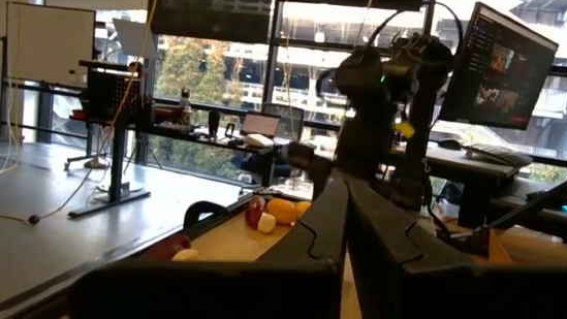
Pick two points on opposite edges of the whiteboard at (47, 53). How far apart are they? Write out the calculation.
Actual size ≈ 77.2 cm
Endpoints: (44, 82), (52, 7)
Size in pixels = √((52 - 44)² + (82 - 7)²) = 75 px
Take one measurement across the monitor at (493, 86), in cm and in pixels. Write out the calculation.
Actual size ≈ 34.4 cm
Endpoints: (479, 123), (518, 22)
Size in pixels = √((518 - 479)² + (123 - 22)²) = 108 px
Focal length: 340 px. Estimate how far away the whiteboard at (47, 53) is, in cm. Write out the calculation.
Depth = focal length · actual size / size in pixels = 340 · 77.2 / 75 = 350.0 cm
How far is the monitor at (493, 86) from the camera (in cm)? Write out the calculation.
Depth = focal length · actual size / size in pixels = 340 · 34.4 / 108 = 108.3 cm
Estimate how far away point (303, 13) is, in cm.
330.4
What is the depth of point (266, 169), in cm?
247.5
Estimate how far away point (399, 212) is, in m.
0.080
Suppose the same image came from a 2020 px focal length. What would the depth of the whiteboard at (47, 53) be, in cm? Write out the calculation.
Depth = focal length · actual size / size in pixels = 2020 · 77.2 / 75 = 2079.3 cm
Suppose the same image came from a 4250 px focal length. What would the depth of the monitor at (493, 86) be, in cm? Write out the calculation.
Depth = focal length · actual size / size in pixels = 4250 · 34.4 / 108 = 1353.7 cm
